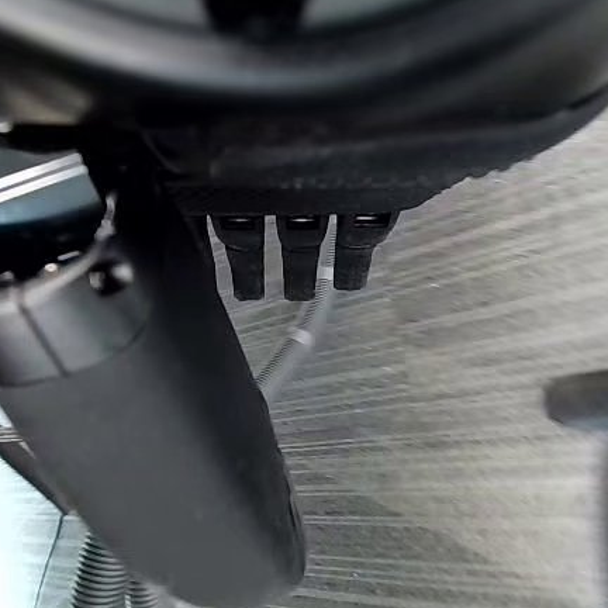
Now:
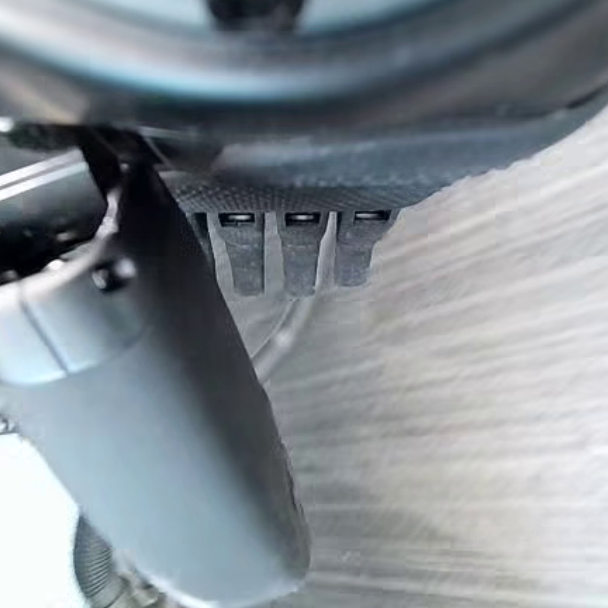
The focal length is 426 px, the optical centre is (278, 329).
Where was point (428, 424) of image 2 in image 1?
[459, 436]
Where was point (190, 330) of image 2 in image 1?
on the gripper
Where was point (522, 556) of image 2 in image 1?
[561, 579]
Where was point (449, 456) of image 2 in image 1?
[482, 472]
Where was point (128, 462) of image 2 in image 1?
moved
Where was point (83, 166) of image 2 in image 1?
on the gripper
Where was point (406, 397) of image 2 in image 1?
[433, 406]
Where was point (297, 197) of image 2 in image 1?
on the gripper
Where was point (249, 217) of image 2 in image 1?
on the gripper
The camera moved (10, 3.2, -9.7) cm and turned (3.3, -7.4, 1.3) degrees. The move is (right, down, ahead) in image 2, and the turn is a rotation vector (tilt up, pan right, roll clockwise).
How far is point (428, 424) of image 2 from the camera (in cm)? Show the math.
Match in image 1: (459, 436)
Lens distortion: small
Without the rotation = (459, 436) rotated by (-3.3, 7.4, -1.3) degrees = (535, 466)
Parallax in x = 535 − 428 = 107 px
Pixels from centre = 535 − 278 = 257 px
Depth = (focal length × move right − pixels from centre × move ahead) ÷ parallax = (426 × 10 − 257 × (-9.7)) ÷ 107 = (4260 − (-2492.9)) ÷ 107 = 6752.9 ÷ 107 = 63.1 cm
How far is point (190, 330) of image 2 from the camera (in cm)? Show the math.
Match in image 1: it moves with the camera, so can't triangulate
Estimated depth ≈ 6.5 cm
